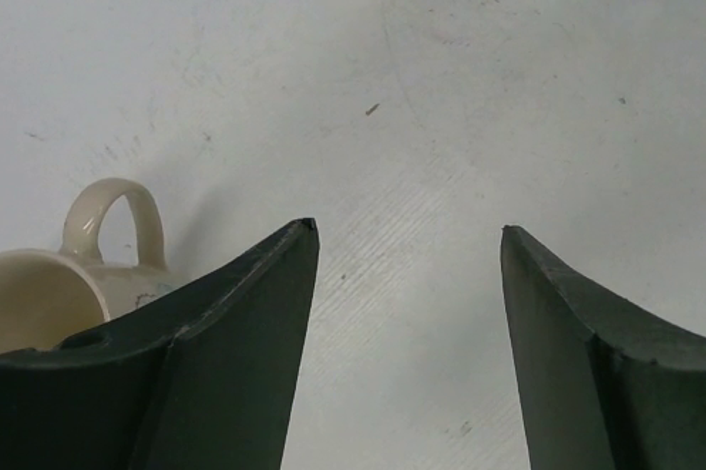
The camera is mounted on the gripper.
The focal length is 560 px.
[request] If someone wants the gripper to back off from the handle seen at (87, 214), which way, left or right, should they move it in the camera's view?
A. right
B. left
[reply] A.
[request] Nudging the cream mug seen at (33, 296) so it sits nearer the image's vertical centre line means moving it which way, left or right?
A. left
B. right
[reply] B.
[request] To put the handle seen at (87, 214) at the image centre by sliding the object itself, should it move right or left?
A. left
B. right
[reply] B.
